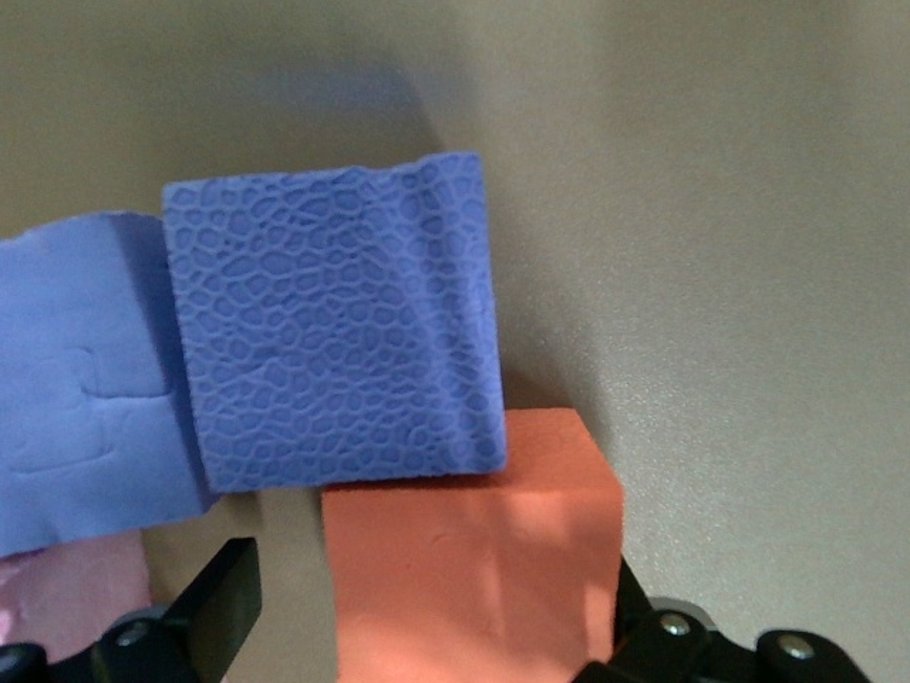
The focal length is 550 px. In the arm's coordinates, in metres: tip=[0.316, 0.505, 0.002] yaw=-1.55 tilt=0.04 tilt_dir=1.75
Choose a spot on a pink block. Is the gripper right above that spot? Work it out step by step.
Pink block: at (64, 594)
Spot straight below the gripper: (422, 544)
Offset right in the image: about -0.084 m
Offset up in the image: about 0.004 m
Image right, in the arm's axes = (cos(yaw), sin(yaw)) = (cos(-1.55), sin(-1.55)) = (0.021, -1.000)
Image up, in the arm's axes = (-sin(yaw), cos(yaw)) = (1.000, 0.021)
Move = offset right * image right + offset up * image up = -0.084 * (0.021, -1.000) + 0.004 * (1.000, 0.021) = (0.002, 0.084) m
New position = tip + move = (0.316, 0.505) + (0.002, 0.084) = (0.318, 0.589) m
Distance to move = sqrt(0.002^2 + 0.084^2) = 0.084 m
Lined up (within 0.02 m)? 0.084 >= 0.02, so no
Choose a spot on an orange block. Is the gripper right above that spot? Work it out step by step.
Orange block: at (472, 579)
Spot straight below the gripper: (422, 544)
Offset right in the image: about 0.015 m
Offset up in the image: about 0.019 m (measured in the arm's xy plane; from this camera angle, the point appears below the landing spot)
Image right, in the arm's axes = (cos(yaw), sin(yaw)) = (cos(-1.55), sin(-1.55)) = (0.021, -1.000)
Image up, in the arm's axes = (-sin(yaw), cos(yaw)) = (1.000, 0.021)
Move = offset right * image right + offset up * image up = 0.015 * (0.021, -1.000) + 0.019 * (1.000, 0.021) = (0.019, -0.015) m
New position = tip + move = (0.316, 0.505) + (0.019, -0.015) = (0.335, 0.490) m
Distance to move = sqrt(0.019^2 + (-0.015)^2) = 0.024 m
Lined up (within 0.02 m)? 0.024 >= 0.02, so no
